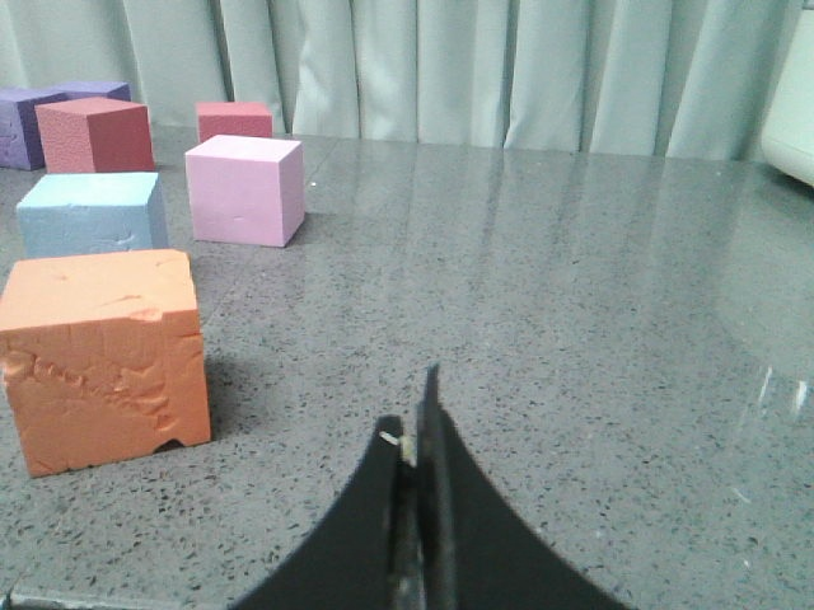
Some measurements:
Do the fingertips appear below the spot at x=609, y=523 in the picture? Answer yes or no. No.
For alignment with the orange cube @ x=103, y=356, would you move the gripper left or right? Confirmed: left.
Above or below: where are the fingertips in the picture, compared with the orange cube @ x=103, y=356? In the picture, the fingertips are below the orange cube @ x=103, y=356.
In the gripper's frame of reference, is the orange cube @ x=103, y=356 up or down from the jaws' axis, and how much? It's 0.026 meters down.
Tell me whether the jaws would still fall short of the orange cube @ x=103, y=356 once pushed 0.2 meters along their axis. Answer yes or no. no
